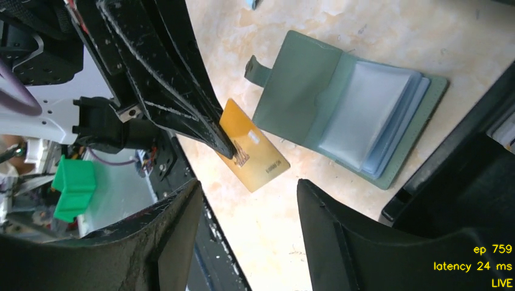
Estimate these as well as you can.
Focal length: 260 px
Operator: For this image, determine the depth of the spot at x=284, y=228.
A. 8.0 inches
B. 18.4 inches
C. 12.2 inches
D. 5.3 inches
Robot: C
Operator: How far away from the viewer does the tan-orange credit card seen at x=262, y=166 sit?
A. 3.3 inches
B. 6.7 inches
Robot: B
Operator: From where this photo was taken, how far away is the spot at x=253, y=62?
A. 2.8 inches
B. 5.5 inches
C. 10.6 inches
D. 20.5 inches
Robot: C
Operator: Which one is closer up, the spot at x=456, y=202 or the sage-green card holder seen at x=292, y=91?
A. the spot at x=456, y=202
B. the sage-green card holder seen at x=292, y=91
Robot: A
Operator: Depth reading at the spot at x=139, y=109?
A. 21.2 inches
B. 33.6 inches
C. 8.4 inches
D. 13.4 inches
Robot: C
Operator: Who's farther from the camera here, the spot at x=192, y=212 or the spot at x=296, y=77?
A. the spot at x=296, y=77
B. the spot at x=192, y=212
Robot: A
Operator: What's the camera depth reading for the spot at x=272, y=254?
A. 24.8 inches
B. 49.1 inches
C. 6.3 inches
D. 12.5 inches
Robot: D
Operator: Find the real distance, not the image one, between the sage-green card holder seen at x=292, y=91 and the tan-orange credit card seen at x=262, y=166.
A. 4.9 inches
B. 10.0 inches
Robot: A
